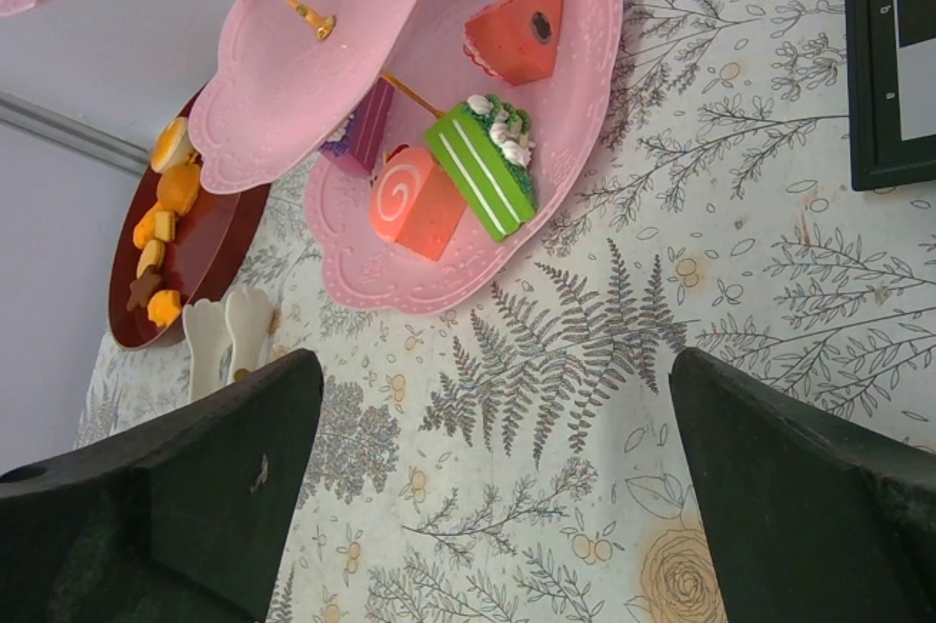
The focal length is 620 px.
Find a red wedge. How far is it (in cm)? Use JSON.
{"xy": [515, 25], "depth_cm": 33.5}
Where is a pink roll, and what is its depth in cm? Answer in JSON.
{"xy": [407, 205], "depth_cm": 34.4}
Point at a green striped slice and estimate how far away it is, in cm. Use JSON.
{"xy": [482, 166], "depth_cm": 31.8}
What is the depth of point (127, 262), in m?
0.698
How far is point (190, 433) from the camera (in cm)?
9.2
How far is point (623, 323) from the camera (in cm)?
27.6
